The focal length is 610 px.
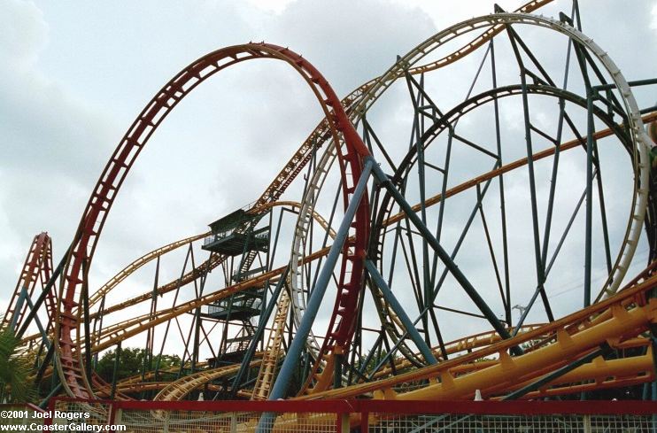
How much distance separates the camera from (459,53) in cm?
1237

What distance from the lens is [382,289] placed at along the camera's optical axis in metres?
7.62

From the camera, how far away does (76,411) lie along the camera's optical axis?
181 inches

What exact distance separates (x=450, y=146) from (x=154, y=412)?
7369mm

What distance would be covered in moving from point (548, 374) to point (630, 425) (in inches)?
124

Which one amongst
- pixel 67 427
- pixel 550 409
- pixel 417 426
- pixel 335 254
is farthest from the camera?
pixel 335 254

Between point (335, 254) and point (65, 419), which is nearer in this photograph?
point (65, 419)

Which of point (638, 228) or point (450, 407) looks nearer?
point (450, 407)

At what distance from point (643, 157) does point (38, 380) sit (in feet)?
35.0

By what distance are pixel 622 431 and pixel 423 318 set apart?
6266 millimetres

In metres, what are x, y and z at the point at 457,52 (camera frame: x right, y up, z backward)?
(2.62, 3.34, -12.41)

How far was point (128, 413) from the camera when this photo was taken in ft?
13.1

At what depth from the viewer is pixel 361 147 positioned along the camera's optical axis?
8.36m

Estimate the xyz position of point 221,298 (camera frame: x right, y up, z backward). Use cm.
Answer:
(-276, -213, -1580)

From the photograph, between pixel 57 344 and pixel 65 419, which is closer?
pixel 65 419

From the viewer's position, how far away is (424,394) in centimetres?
562

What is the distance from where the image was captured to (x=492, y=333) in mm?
11883

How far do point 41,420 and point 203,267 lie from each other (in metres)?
16.0

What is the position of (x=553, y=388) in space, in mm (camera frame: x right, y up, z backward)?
(2596, -1979, -7023)

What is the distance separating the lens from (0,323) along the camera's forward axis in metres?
4.14

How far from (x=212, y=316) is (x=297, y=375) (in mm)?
4850

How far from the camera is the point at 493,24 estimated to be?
9.08 metres

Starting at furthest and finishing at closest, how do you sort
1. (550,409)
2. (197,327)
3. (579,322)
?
(197,327) → (579,322) → (550,409)
